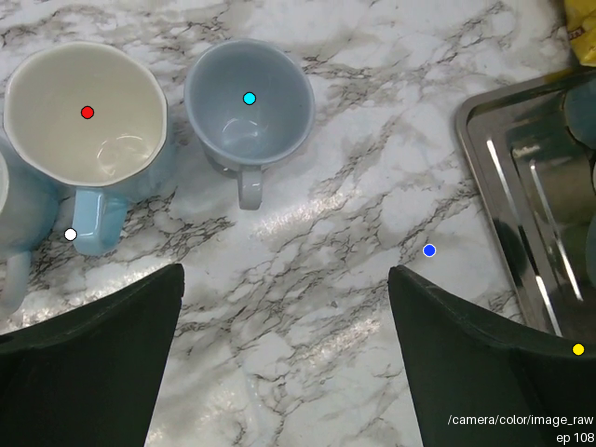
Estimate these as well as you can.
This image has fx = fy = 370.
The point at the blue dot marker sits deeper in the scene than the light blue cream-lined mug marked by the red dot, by 13.2 cm.
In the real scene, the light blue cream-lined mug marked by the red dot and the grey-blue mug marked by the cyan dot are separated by 11.1 cm, point to point.
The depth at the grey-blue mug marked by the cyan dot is 27.7 cm.
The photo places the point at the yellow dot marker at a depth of 6.7 cm.
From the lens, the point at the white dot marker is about 29.0 cm away.
